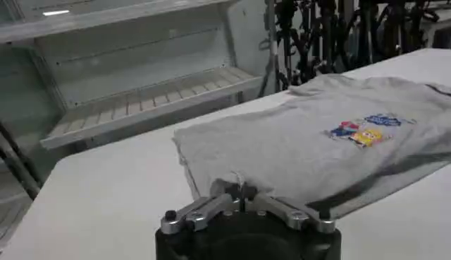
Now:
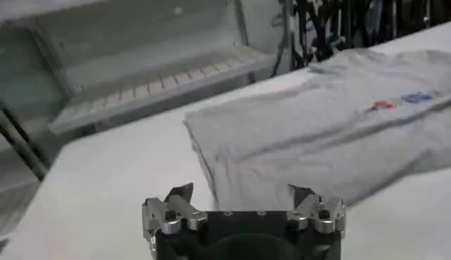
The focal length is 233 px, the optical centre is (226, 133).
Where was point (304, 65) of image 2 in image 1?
[288, 86]
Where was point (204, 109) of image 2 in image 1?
[191, 126]
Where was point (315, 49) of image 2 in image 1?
[299, 71]
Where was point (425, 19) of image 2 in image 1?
[397, 46]
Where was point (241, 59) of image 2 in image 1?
[229, 80]
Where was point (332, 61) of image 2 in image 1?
[310, 84]
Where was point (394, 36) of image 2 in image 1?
[370, 61]
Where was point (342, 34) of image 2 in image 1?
[324, 59]
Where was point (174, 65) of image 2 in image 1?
[166, 84]
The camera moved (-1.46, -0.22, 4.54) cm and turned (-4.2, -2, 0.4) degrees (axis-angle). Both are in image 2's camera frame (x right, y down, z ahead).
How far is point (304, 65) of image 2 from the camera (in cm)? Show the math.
Match in image 1: (288, 86)
Lens distortion: small
Corrected for the turn = (288, 86) rotated by (4.2, 2, -0.4) degrees = (298, 67)
Parallax in x = 298 − 304 = -6 px, too small to triangulate
Depth ≈ 113.0 cm
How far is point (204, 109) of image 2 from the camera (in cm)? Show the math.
Match in image 1: (191, 126)
Lens distortion: small
Corrected for the turn = (191, 126) rotated by (4.2, 2, -0.4) degrees = (199, 109)
Parallax in x = 199 − 204 = -5 px, too small to triangulate
Depth ≈ 50.8 cm
